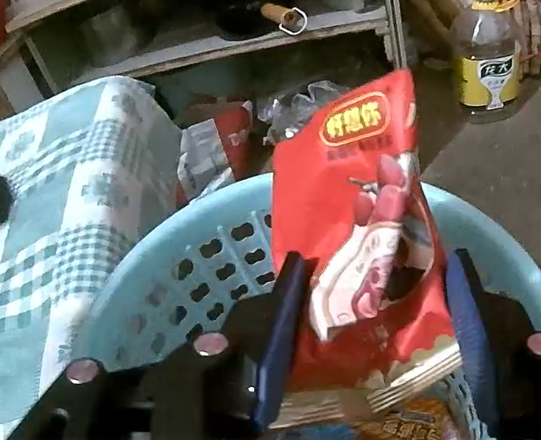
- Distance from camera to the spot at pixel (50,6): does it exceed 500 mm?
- Yes.
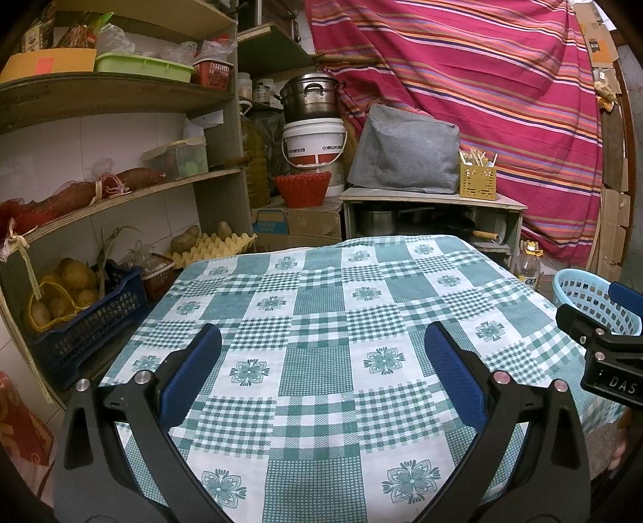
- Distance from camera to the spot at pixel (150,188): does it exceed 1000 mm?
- No.
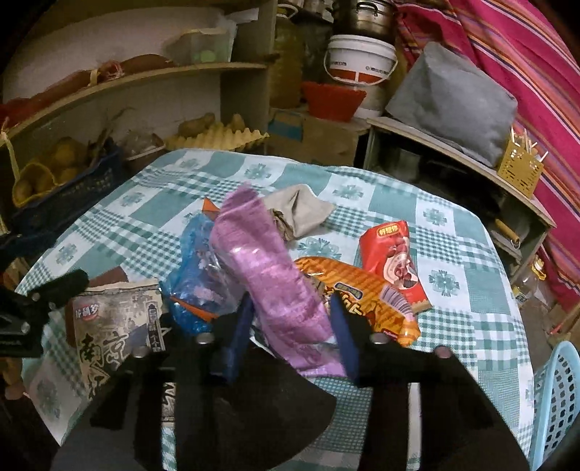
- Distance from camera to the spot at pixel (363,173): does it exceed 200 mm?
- Yes.
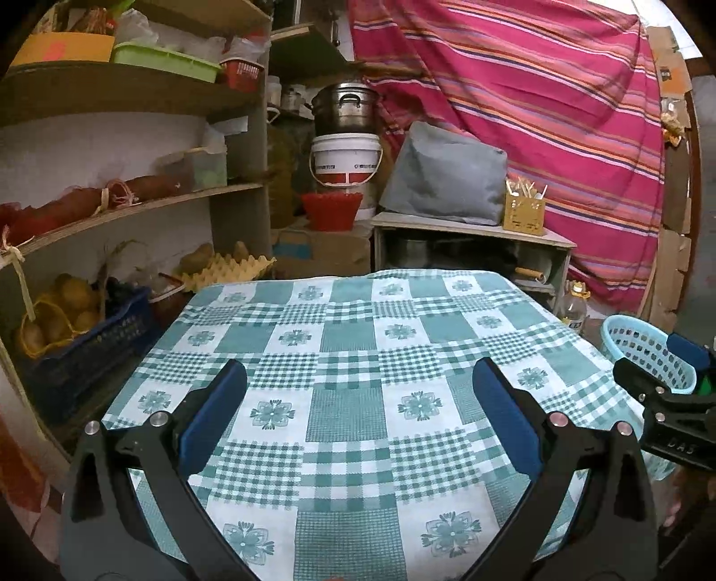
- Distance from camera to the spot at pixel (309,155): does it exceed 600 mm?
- Yes.
